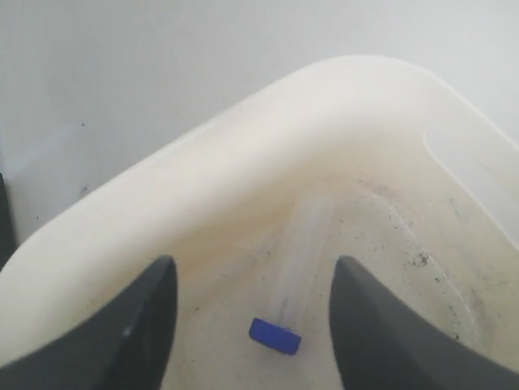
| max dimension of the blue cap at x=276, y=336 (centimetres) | 3.7 |
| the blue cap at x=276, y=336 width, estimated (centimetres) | 1.6 |
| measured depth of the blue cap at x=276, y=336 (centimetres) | 27.9 |
